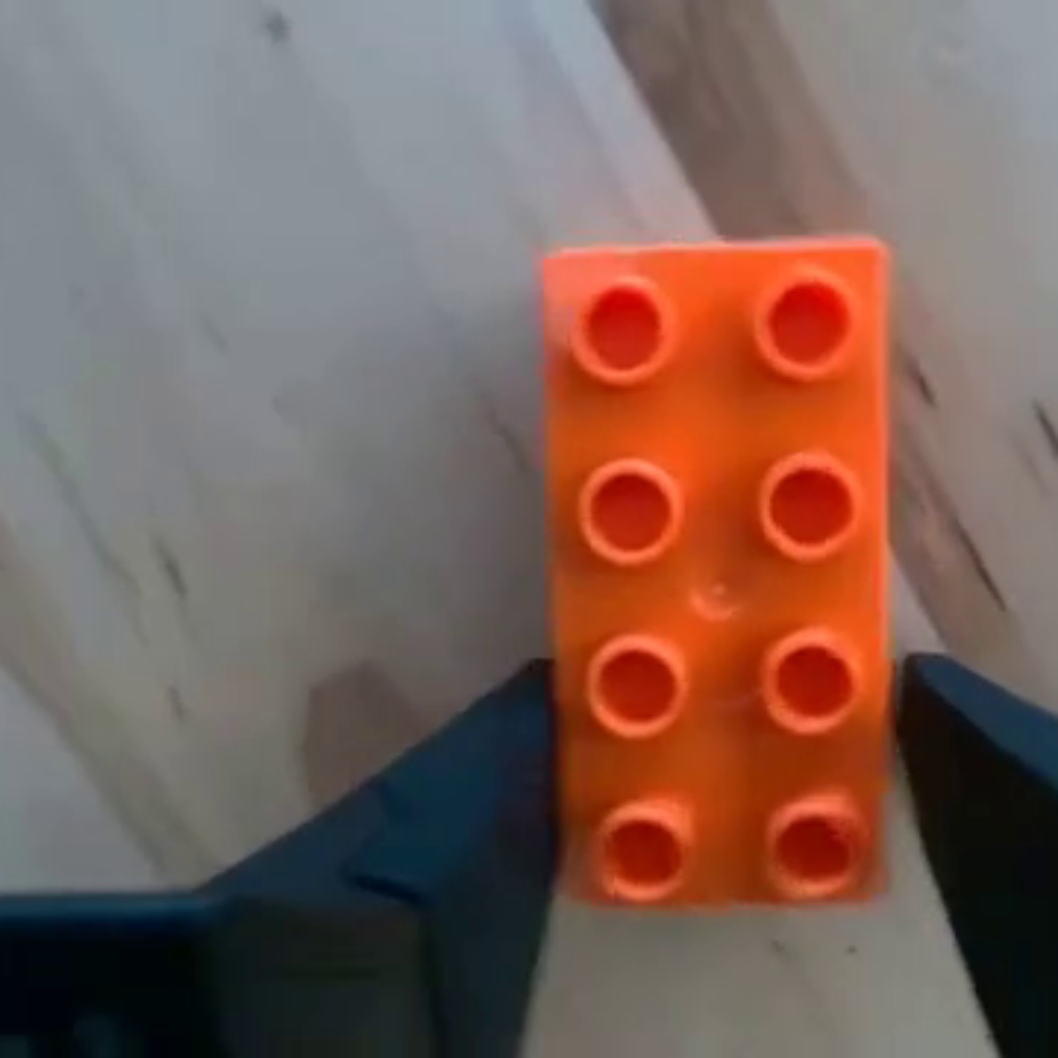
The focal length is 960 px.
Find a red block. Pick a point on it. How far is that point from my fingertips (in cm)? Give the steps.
Where the fingertips would meet: pixel (749, 692), depth ≈ 10.9 cm
Red block: pixel (718, 559), depth ≈ 8.8 cm
Ahead = object depth - fingertip depth = 8.8 - 10.9 = -2.1 cm
Right of the fingertips ≈ -0.5 cm
Down from the fingertips ≈ -1.6 cm
Straight-line distance = √(ahead² + right² + down²) = √((-2.1)² + (-0.5)² + (-1.6)²) = 2.7 cm
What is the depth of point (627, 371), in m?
0.085
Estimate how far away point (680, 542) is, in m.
0.088
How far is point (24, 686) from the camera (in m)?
0.114
